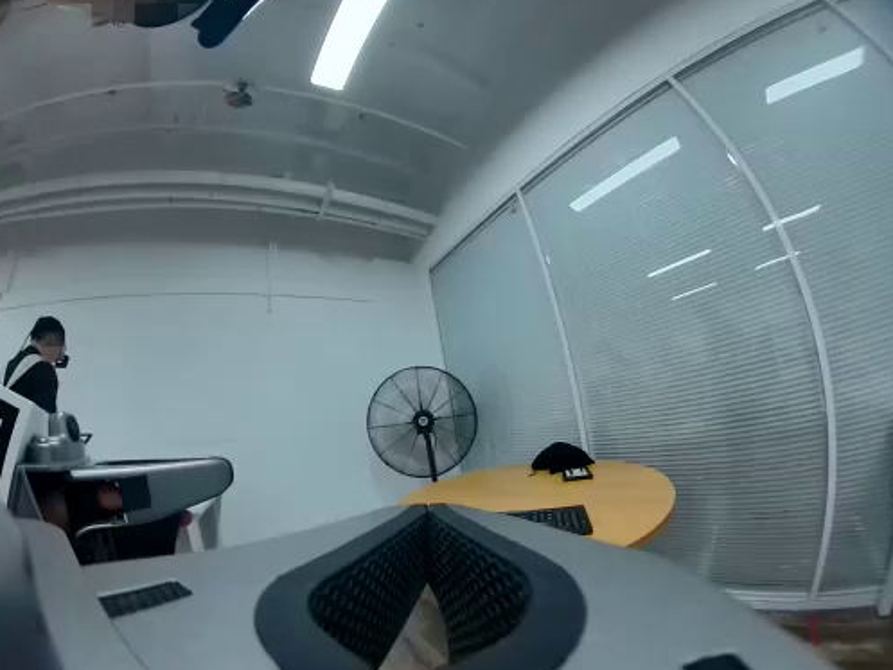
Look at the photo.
Would the fan make it through a 0.4 metres-wide passage? Answer: No
camera to the fan distance pls
Measure in m. A rough figure will do. Answer: About 1.8 metres
